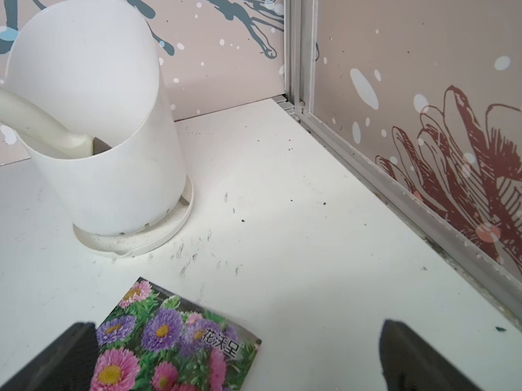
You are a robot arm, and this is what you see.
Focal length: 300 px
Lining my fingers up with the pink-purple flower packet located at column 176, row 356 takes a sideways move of 3.9 centimetres to the left.
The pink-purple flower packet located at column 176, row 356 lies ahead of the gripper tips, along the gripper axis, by 6.2 centimetres.
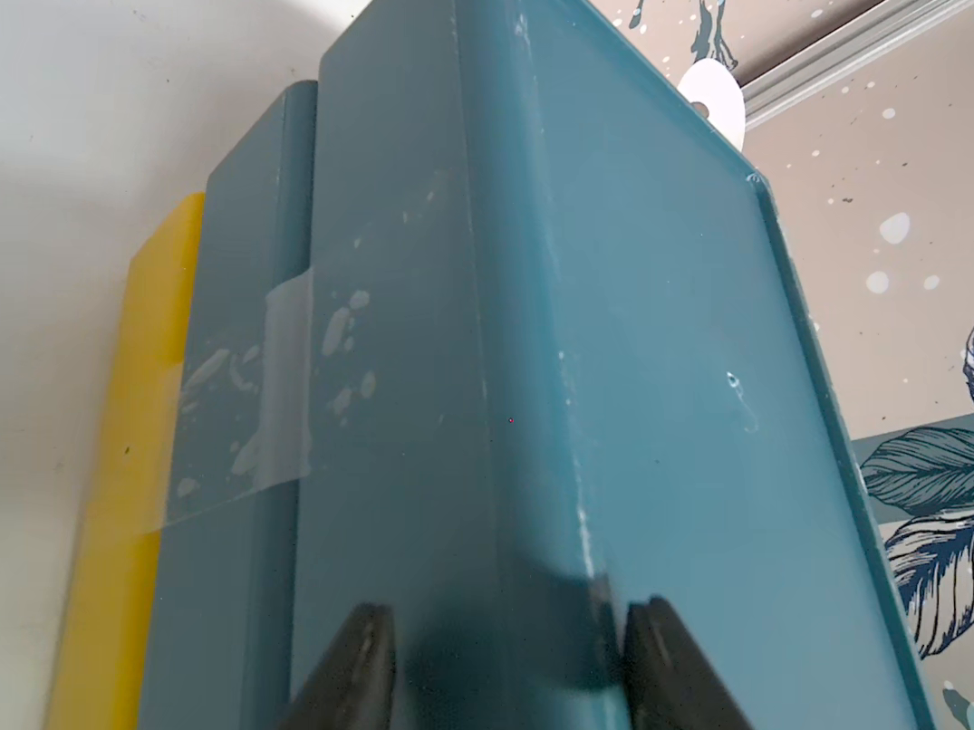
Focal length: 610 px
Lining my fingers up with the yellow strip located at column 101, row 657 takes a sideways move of 11.7 centimetres to the left.
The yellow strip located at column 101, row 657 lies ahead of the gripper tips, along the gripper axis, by 4.7 centimetres.
